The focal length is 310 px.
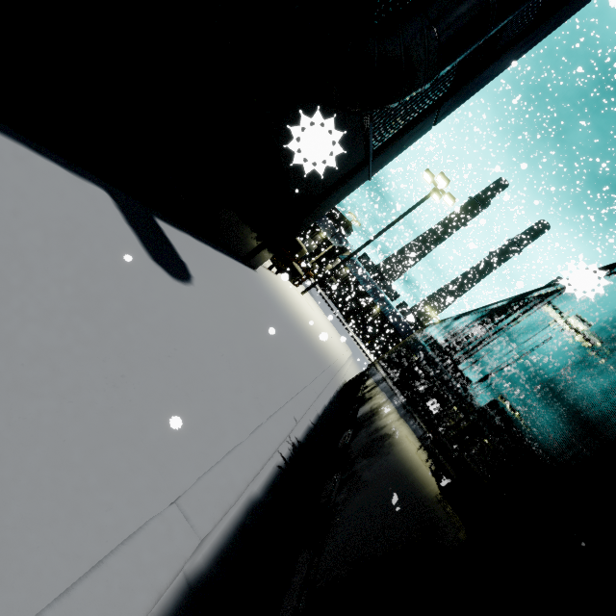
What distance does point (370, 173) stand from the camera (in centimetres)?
970

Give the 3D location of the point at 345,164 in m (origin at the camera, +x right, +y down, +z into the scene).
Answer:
(1.06, -4.11, 8.79)

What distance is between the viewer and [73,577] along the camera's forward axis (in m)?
1.47

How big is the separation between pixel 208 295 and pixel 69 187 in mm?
2338

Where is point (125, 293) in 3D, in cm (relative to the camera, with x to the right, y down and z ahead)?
(-197, -16, 333)

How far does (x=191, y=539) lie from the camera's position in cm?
207

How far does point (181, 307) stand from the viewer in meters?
4.22

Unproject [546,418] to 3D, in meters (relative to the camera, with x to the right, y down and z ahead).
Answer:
(0.94, 0.43, 1.21)

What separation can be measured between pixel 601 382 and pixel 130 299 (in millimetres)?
3721

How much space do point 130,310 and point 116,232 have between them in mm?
1483

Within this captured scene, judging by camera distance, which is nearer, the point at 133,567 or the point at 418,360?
the point at 133,567

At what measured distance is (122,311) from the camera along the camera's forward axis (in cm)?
307

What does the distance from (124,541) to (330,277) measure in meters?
57.5

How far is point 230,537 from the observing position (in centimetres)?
264

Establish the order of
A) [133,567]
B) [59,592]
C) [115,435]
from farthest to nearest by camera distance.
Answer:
1. [115,435]
2. [133,567]
3. [59,592]

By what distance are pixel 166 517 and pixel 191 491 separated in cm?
30

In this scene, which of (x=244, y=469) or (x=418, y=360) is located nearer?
(x=244, y=469)

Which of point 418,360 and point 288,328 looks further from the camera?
point 288,328

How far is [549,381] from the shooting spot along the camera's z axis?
146 cm

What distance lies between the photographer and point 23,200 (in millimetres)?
2895

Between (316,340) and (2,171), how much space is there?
32.8ft

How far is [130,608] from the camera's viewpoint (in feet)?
5.09

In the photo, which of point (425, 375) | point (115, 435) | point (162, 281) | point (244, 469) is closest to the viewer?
point (115, 435)
